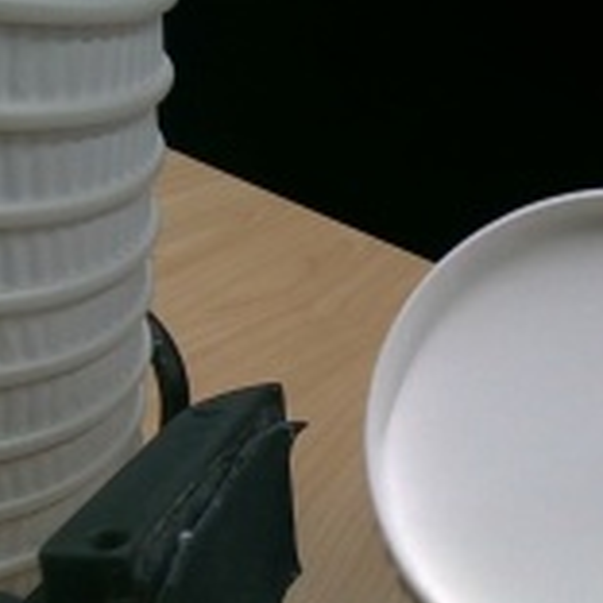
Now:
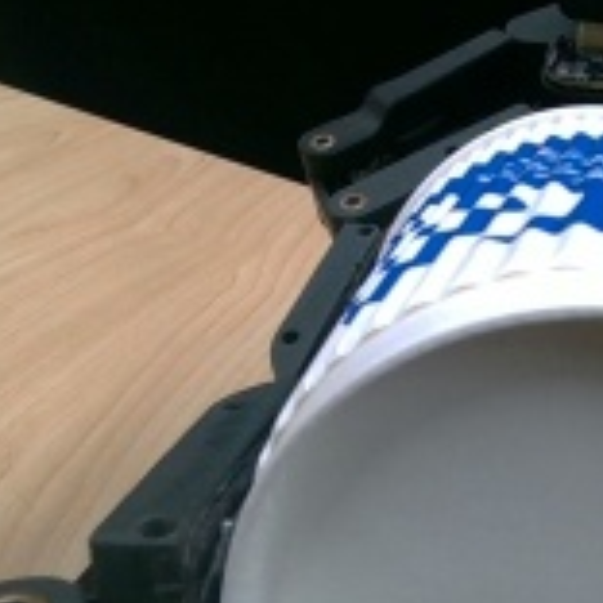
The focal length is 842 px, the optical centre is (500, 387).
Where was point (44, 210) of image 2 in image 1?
[239, 287]
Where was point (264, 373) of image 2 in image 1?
hidden
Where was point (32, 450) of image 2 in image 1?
hidden
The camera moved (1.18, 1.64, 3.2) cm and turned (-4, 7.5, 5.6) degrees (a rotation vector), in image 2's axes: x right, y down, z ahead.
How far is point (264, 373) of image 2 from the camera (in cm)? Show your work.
In image 1: hidden, so can't triangulate
Depth by eye: about 35.5 cm
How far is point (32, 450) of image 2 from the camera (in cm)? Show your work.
In image 1: hidden, so can't triangulate
Depth by eye: about 28.2 cm
